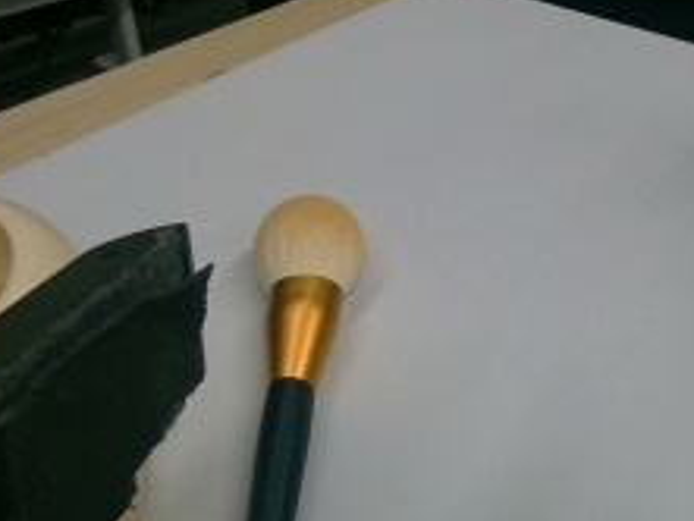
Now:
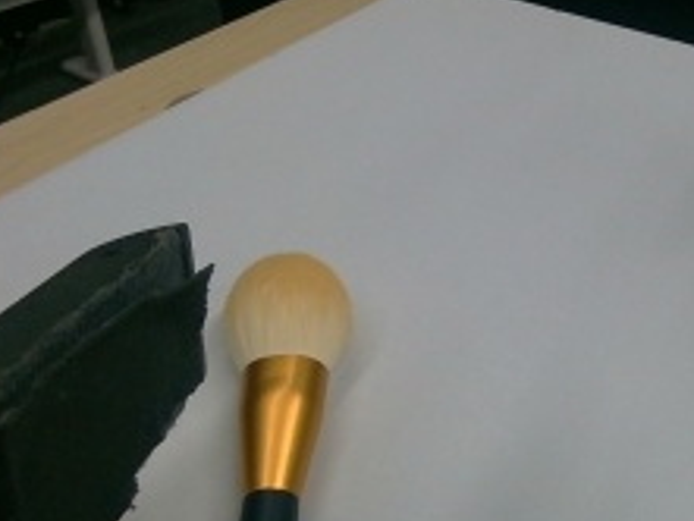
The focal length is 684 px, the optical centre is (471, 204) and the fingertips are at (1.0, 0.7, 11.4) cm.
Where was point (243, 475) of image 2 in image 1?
[268, 370]
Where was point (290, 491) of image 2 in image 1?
[308, 382]
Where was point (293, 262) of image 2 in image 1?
[316, 201]
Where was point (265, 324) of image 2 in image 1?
[290, 250]
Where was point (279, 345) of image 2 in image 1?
[302, 266]
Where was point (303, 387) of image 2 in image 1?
[322, 302]
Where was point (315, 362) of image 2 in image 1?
[333, 283]
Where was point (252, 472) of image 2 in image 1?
[277, 365]
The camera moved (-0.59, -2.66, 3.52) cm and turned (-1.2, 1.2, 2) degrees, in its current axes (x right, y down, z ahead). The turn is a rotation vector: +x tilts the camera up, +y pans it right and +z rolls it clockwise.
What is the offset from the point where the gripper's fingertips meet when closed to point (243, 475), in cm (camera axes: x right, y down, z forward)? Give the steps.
Match in image 1: (268, 370)
Lens distortion: small
Without the rotation = (268, 370) rotated by (1.2, -1.2, -2) degrees = (259, 363)
Parallax in y = 363 - 475 = -112 px
Pixels from centre = 363 - 204 = 159 px
Depth = (focal length * move down - pixels from centre * move ahead) / parallax = (684 * (-2.66) - 159 * 3.52) / (-112) = (-1819.44 - 559.68) / (-112) = -2379.12 / (-112) = 21.2 cm
Right of the camera = (x - centre x) * depth / focal length = (243 - 471) * 21.2 / 684 = -7.1 cm
Down from the camera = (y - centre y) * depth / focal length = (475 - 204) * 21.2 / 684 = 8.4 cm
Offset = (right, down, depth) - fingertips = (-7.1, 8.4, 21.2) - (1.0, 0.7, 11.4) = (-8.1, 7.7, 9.8) cm
Between the fingers? no
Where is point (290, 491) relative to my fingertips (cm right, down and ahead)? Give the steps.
Match in image 1: (308, 382)
Lens distortion: small
Without the rotation = (308, 382) rotated by (1.2, -1.2, -2) degrees = (300, 373)
Parallax in y = 373 - 491 = -118 px
Pixels from centre = 373 - 204 = 169 px
Depth = (focal length * move down - pixels from centre * move ahead) / parallax = (684 * (-2.66) - 169 * 3.52) / (-118) = (-1819.44 - 594.88) / (-118) = -2414.32 / (-118) = 20.5 cm
Right of the camera = (x - centre x) * depth / focal length = (290 - 471) * 20.5 / 684 = -5.4 cm
Down from the camera = (y - centre y) * depth / focal length = (491 - 204) * 20.5 / 684 = 8.6 cm
Offset = (right, down, depth) - fingertips = (-5.4, 8.6, 20.5) - (1.0, 0.7, 11.4) = (-6.4, 7.9, 9.1) cm
Between the fingers? no
